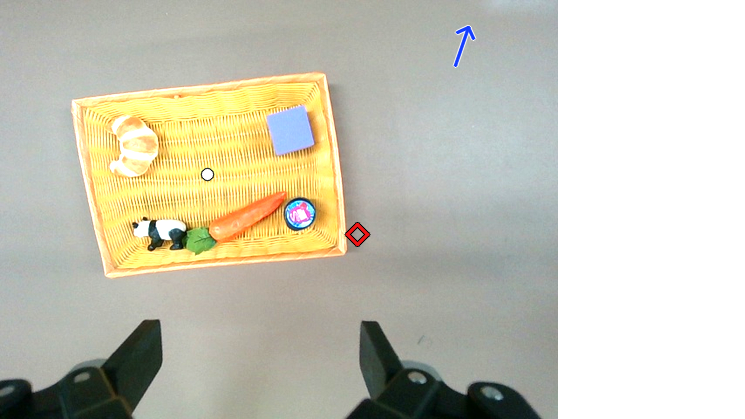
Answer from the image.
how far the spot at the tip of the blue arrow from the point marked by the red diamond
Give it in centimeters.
Looks like 39.2 cm.

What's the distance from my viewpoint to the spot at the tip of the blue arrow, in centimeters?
The depth is 55.8 cm.

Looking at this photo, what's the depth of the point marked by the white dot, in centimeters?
It's 58.0 cm away.

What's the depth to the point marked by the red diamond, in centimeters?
Its depth is about 59.8 cm.

